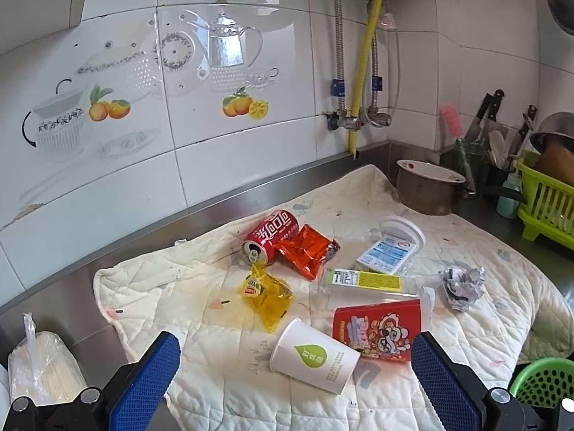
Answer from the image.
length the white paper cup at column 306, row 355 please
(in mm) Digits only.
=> 84
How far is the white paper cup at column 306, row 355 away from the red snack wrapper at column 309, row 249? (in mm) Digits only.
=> 226
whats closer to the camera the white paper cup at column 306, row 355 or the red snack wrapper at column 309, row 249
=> white paper cup
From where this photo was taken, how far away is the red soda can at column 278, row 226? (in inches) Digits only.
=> 19.9
